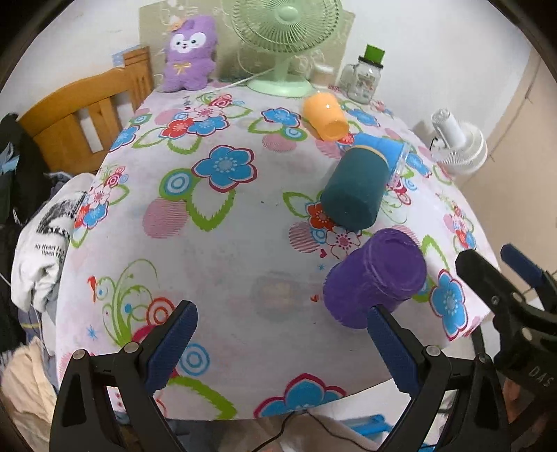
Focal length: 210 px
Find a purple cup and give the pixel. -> 374,278
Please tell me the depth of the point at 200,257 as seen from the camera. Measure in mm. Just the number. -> 196
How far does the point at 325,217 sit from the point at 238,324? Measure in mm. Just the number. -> 151
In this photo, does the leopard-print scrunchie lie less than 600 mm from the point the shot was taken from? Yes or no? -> not in the image
